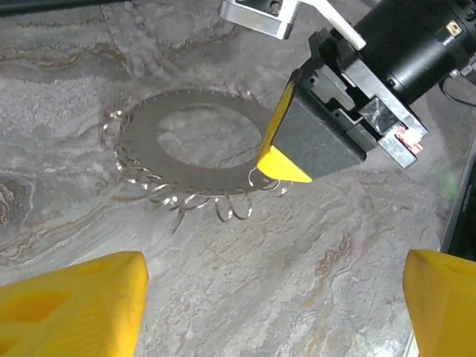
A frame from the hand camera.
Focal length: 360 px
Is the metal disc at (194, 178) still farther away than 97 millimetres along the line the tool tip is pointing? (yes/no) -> Yes.
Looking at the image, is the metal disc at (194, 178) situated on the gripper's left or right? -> Left.
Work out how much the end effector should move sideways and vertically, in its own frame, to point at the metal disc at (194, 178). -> 64 millimetres to the left, 86 millimetres down.
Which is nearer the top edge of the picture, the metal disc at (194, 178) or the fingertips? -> The metal disc at (194, 178).
